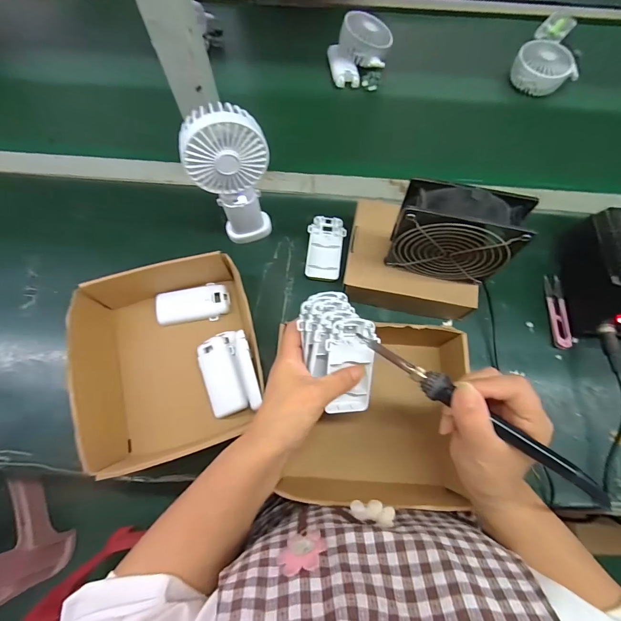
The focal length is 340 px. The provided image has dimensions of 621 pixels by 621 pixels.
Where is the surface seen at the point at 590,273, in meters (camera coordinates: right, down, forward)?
(0.385, -0.051, 0.464)

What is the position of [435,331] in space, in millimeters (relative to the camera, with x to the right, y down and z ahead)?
(141, 23, 383)

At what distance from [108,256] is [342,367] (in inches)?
16.11

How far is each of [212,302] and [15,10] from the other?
2.299ft

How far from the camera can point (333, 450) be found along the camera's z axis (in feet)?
1.37

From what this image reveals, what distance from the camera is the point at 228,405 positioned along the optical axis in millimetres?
401

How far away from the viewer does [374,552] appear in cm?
27.1

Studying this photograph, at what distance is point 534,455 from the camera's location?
0.26 m

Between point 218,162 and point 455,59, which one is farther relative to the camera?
point 455,59

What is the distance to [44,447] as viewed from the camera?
1.375 ft

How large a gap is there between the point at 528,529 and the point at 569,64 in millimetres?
679

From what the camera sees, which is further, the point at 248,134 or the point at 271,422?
the point at 248,134

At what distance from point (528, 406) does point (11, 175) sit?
728 mm

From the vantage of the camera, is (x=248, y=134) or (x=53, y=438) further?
(x=53, y=438)

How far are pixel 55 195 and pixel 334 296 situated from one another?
0.49 meters

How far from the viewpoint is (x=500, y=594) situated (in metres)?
0.24

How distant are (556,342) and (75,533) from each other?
1279 millimetres

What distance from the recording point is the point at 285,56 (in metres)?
0.69

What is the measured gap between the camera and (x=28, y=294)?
0.46m

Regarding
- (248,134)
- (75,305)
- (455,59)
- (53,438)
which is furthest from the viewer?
(455,59)

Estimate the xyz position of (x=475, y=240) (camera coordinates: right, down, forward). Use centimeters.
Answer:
(16.4, -6.9, 33.6)

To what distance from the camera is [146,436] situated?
42.2 centimetres

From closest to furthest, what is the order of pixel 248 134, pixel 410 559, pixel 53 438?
pixel 410 559 → pixel 248 134 → pixel 53 438
